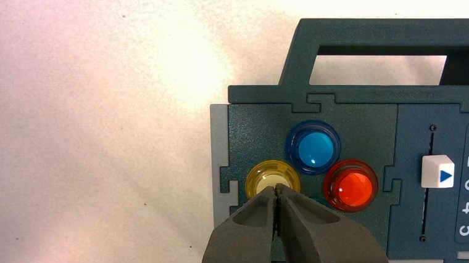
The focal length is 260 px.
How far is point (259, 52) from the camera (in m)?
0.23
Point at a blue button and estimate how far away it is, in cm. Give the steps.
Position in the image: (315, 146)
Edge pixels: (298, 149), (333, 149)
Size in pixels = 333 - 298 = 35 px
Actual size: about 2.0 cm
Depth = focal length * actual size / size in pixels = 260 * 2.0 / 35 = 14.9 cm
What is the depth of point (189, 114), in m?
0.24
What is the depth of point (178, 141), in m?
0.24
